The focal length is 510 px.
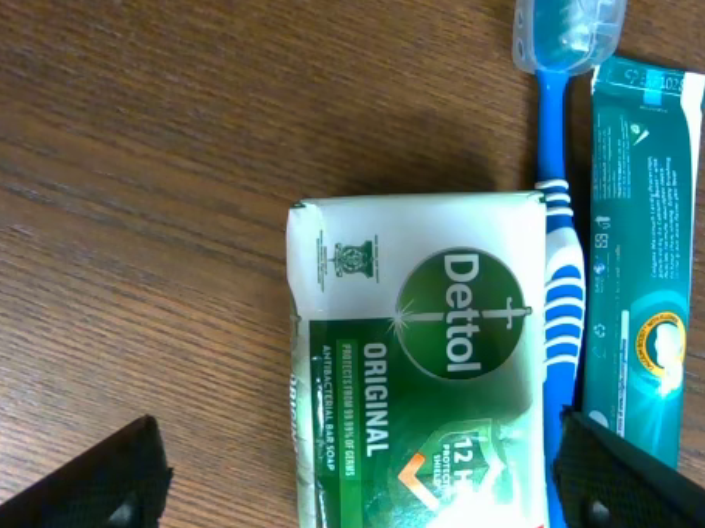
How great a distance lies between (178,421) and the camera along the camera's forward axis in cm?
13.2

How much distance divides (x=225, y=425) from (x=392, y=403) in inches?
2.11

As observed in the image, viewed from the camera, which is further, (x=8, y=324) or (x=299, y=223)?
(x=8, y=324)

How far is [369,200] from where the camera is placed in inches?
4.06

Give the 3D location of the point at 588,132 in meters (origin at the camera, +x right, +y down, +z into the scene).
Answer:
(0.063, -0.035, 0.132)

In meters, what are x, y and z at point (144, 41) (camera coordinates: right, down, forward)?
(-0.053, -0.057, 0.129)

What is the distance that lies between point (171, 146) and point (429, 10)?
0.249ft

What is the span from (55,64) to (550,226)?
0.13 metres

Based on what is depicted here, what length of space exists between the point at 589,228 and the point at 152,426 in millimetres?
113

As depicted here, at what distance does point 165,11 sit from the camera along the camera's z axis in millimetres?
129

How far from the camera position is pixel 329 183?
0.13 meters

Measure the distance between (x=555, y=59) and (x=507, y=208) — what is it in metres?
0.04

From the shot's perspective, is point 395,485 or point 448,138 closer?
point 395,485

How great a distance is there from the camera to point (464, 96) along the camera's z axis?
131 millimetres

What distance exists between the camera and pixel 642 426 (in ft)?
0.38

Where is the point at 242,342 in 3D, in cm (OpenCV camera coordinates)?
(-2.9, 2.1, 13.2)

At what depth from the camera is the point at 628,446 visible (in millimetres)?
76

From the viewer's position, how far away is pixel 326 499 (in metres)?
0.10

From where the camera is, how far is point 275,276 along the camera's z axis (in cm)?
13.2
